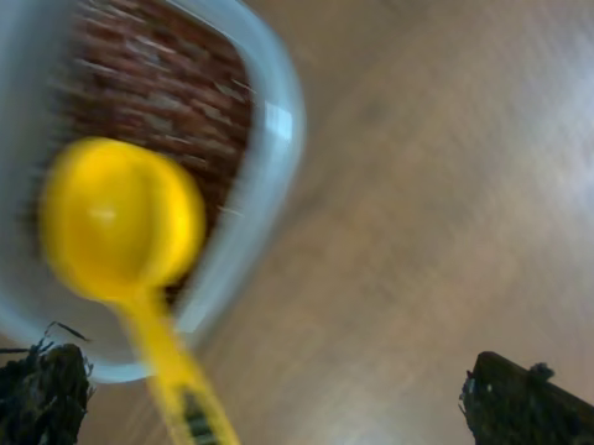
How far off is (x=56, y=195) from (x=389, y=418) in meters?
0.210

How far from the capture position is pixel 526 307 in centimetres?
20.1

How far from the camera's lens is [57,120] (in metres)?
0.172

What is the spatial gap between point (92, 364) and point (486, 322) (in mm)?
188

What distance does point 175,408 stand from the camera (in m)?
0.149

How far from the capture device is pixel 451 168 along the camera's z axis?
0.623 ft

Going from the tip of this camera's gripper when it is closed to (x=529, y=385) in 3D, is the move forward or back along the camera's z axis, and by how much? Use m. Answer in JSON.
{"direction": "back", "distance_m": 0.018}

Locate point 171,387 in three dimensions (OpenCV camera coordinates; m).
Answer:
(-0.047, 0.062, 0.149)

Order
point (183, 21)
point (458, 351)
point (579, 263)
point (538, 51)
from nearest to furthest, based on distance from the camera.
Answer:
1. point (183, 21)
2. point (538, 51)
3. point (579, 263)
4. point (458, 351)

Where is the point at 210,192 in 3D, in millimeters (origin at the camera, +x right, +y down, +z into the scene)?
(-36, -13, 168)

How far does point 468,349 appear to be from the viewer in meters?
0.212

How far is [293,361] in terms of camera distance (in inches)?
9.20

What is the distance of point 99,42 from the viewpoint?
15.6cm

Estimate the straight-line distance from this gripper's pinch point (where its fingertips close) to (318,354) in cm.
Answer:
14.1

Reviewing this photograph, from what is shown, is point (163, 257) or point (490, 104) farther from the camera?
point (490, 104)

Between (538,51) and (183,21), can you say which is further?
(538,51)

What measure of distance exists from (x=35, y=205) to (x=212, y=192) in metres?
0.091

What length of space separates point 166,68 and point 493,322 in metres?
0.194

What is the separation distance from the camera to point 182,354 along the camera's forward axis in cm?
14.9

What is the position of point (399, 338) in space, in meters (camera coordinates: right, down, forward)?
(0.055, 0.062, 0.218)

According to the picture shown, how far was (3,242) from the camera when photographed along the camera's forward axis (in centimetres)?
17.8

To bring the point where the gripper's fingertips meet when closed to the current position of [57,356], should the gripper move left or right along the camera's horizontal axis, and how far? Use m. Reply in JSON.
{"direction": "left", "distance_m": 0.047}

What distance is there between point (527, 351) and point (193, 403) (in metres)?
0.166

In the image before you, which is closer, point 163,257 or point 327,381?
point 163,257

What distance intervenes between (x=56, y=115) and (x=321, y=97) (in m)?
0.120

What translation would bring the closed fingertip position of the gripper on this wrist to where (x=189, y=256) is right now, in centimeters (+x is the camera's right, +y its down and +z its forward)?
(-4.0, -2.1, 7.0)

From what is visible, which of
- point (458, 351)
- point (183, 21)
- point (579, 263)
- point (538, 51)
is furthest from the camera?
point (458, 351)
